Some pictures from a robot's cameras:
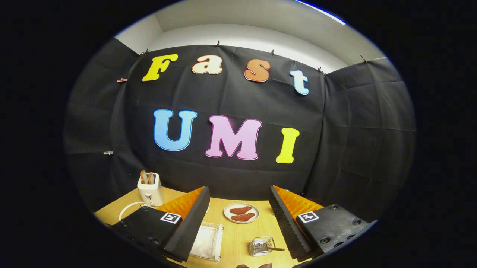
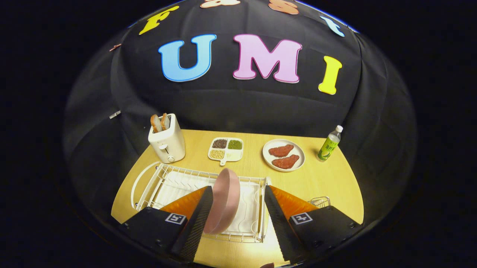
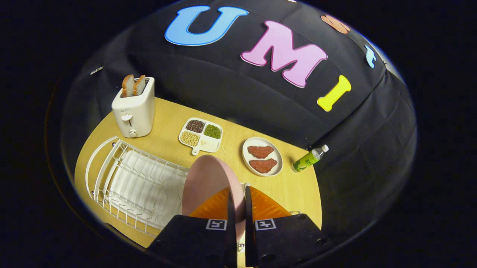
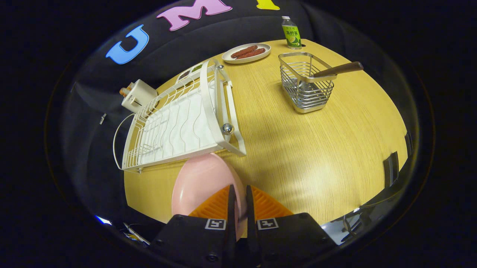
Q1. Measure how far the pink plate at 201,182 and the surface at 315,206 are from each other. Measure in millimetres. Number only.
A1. 199

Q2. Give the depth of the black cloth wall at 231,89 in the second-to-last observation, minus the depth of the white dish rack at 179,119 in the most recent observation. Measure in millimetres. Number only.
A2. 193

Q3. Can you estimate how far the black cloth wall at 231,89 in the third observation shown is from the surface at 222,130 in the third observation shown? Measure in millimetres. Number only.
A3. 215

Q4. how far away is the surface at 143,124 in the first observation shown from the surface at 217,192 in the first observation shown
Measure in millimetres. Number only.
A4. 764

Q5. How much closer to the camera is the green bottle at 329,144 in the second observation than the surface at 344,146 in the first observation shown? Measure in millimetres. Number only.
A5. 260

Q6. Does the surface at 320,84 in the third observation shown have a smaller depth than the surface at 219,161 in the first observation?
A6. yep

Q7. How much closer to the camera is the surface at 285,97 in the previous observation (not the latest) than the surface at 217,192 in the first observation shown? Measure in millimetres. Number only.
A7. 224

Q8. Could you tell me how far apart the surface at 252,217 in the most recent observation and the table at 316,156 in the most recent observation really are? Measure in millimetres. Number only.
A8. 148

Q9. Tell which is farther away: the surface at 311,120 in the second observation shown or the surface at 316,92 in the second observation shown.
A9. surface at 311,120 in the second observation shown

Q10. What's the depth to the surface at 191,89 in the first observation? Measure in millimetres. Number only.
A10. 698

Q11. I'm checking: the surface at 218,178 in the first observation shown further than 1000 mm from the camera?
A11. nope

